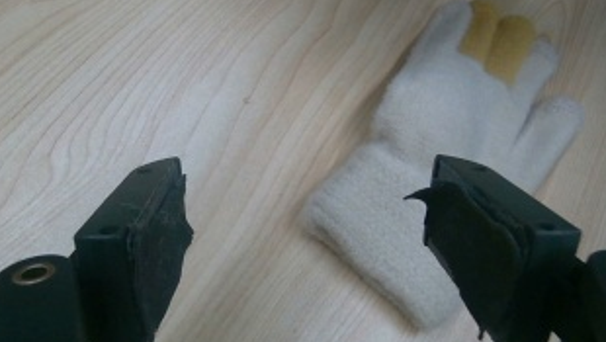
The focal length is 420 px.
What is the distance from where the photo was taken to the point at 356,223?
177mm

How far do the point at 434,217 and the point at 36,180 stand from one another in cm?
15.8

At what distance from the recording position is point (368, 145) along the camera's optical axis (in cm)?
19.2

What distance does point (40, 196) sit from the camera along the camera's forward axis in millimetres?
168

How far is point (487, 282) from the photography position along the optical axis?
0.083 metres

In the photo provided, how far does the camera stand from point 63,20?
0.210 m

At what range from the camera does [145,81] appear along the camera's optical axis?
20.4 centimetres

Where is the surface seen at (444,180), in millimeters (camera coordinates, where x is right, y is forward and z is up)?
(33, 100, -2)

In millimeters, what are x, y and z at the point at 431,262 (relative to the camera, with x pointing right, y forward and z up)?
(53, 176, -38)

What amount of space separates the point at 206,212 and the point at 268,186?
0.031 m

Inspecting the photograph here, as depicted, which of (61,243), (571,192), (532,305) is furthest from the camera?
(571,192)

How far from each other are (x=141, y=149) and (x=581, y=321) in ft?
0.557

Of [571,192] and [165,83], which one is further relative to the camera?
[571,192]

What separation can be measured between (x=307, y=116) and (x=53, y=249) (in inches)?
5.08

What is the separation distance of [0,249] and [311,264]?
124mm

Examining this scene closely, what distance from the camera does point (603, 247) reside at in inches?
8.66

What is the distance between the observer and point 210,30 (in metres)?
0.228

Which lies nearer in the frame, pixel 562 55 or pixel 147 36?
pixel 147 36

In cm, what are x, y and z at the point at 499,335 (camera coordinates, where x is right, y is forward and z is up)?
(3.7, 8.0, -3.1)

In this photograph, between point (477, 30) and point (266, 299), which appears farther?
point (477, 30)

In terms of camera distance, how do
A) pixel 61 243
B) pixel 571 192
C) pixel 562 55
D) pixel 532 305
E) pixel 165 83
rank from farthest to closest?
pixel 562 55
pixel 571 192
pixel 165 83
pixel 61 243
pixel 532 305

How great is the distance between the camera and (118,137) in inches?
7.38

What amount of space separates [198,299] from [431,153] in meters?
0.116
